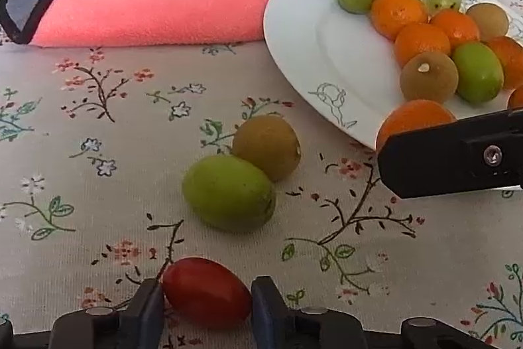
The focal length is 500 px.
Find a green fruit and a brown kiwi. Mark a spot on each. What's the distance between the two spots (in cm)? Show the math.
Green fruit: at (228, 194), depth ≈ 18.3 cm
Brown kiwi: at (268, 147), depth ≈ 19.6 cm
Difference across the image ≈ 2.4 cm
Depth difference = 19.6 - 18.3 = 1.3 cm
Straight-line distance = √(difference across the image² + depth difference²) = √(2.4² + 1.3²) = 2.7 cm
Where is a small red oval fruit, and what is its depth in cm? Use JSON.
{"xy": [208, 293], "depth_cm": 14.5}
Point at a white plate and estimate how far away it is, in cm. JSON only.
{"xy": [317, 24], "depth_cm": 27.7}
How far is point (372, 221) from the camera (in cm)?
19.8
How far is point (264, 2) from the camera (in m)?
0.28
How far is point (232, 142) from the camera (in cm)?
20.5
